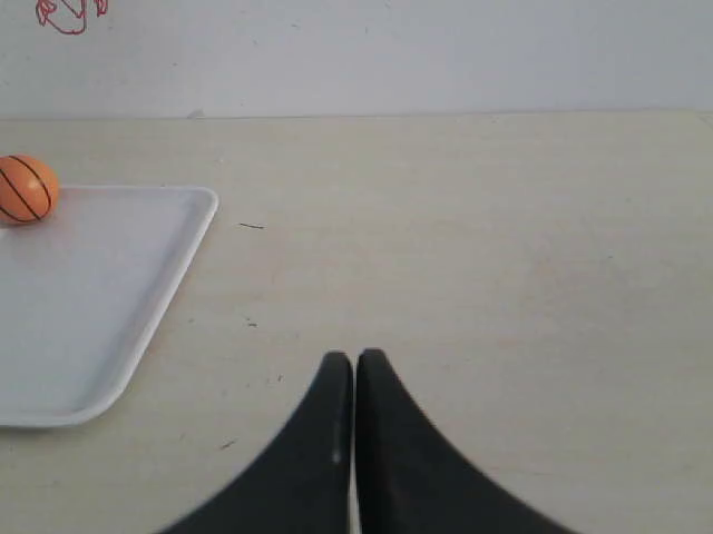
deeper object, the point at [390, 60] vs the ball:
The point at [390, 60]
depth at the point at [567, 487]:
25.0cm
proximity winner the point at [495, 330] vs the point at [292, 461]:
The point at [292, 461]
tray (x, y):
[133, 333]
